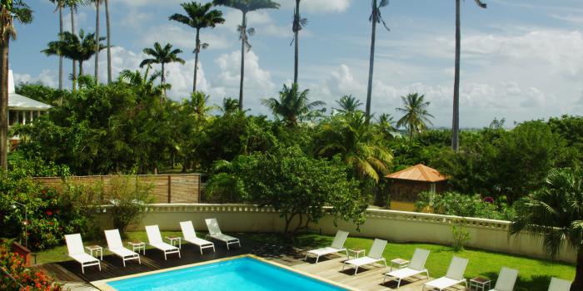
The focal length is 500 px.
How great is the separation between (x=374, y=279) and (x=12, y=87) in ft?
128

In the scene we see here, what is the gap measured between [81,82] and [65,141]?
3.98m

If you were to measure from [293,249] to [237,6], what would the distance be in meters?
33.7

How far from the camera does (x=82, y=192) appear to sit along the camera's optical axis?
653 inches

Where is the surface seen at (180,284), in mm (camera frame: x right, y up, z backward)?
(-3136, -3935, -14008)

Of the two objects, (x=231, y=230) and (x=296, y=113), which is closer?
(x=231, y=230)

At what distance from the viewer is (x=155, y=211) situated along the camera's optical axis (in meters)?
18.8

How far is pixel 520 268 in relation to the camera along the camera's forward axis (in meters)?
14.8

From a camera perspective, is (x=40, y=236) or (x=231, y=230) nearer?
(x=40, y=236)

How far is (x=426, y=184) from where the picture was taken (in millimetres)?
25281

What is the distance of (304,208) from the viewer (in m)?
16.8

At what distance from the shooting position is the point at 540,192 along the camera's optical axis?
12195 millimetres

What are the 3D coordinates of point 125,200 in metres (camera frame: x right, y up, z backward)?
(-5.75, -1.92, -17.19)

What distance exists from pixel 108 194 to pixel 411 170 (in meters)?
15.3

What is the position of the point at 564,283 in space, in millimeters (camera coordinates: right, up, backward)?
(6316, -3192, -11500)

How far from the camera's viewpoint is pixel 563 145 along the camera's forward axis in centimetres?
2348

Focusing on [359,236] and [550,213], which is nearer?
[550,213]

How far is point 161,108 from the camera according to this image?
2527 centimetres

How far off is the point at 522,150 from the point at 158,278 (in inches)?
670

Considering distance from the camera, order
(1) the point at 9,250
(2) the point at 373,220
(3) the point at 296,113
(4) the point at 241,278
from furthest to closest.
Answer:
(3) the point at 296,113 → (2) the point at 373,220 → (4) the point at 241,278 → (1) the point at 9,250

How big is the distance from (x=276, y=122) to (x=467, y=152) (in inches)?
420

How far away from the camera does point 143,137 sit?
23156 millimetres

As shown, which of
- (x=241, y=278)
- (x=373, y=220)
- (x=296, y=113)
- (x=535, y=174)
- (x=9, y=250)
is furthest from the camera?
(x=296, y=113)
